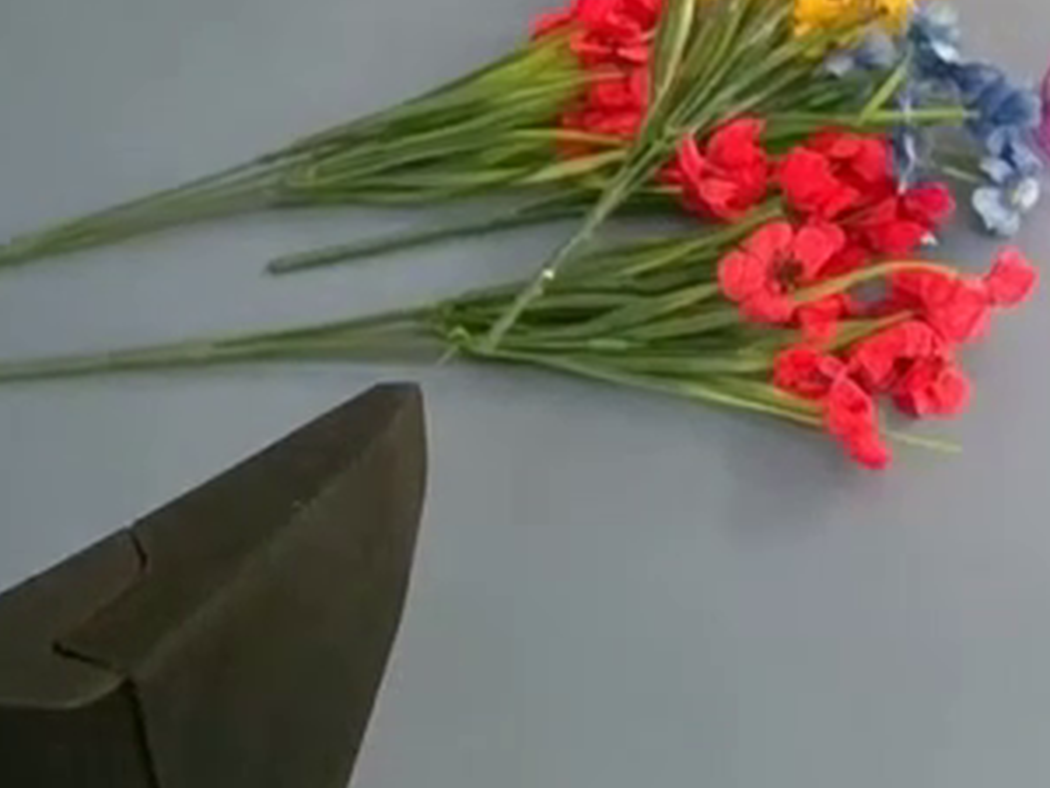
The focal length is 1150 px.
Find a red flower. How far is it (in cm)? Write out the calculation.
Location: (778, 257)
Endpoints: (742, 309), (799, 225)
Size in pixels = sqrt((799 - 742)**2 + (309 - 225)**2) = 102 px
Real size ~ 3.4 cm
Depth = focal length * real size / size in pixels = 1150 * 3.4 / 102 = 38.3 cm
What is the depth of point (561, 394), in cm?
38.3
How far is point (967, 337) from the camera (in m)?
0.402
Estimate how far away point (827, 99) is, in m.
0.451
